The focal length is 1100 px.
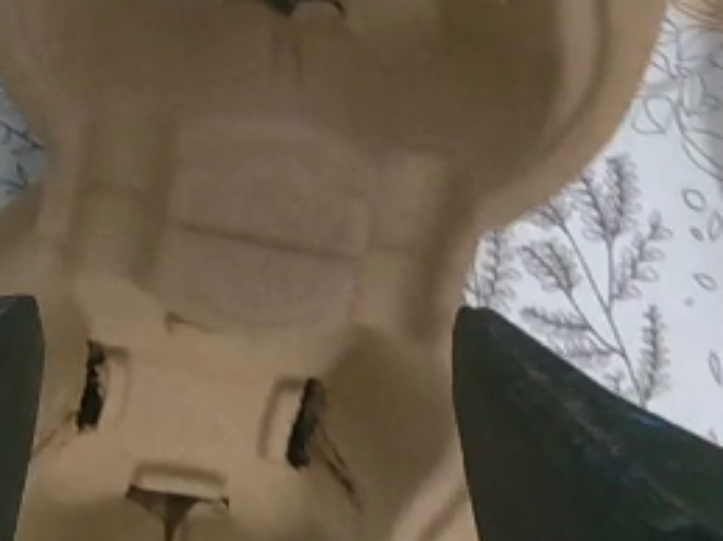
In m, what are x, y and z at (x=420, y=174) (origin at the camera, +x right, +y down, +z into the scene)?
(0.009, -0.016, 0.181)

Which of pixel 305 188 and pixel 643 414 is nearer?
pixel 643 414

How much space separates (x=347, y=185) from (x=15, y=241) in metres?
0.055

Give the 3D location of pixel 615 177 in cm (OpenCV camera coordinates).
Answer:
(5.8, -2.2, 25.9)

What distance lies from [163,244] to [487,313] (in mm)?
58

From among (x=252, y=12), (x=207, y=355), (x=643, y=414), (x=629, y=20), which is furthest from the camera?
(x=207, y=355)

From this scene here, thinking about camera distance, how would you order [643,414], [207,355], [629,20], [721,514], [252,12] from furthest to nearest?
[207,355]
[252,12]
[629,20]
[643,414]
[721,514]

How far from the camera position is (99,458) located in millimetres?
231

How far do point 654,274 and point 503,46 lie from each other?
105 millimetres

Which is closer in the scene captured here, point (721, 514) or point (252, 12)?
point (721, 514)

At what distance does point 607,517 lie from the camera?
0.087 meters

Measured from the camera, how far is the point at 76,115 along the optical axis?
165 mm

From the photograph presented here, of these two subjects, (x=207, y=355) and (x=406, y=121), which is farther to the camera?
(x=207, y=355)

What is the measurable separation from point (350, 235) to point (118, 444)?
0.276 ft

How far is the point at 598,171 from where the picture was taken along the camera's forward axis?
0.257 meters

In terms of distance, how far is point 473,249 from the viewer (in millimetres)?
183

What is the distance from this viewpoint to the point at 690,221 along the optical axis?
10.44 inches

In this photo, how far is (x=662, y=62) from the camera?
0.249 meters

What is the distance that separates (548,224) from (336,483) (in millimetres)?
82

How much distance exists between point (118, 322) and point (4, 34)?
0.263 ft

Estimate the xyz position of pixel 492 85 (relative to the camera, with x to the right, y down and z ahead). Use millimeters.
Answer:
(22, -31, 185)

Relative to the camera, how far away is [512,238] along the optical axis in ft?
0.858

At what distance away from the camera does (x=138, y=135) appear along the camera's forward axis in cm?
16.9
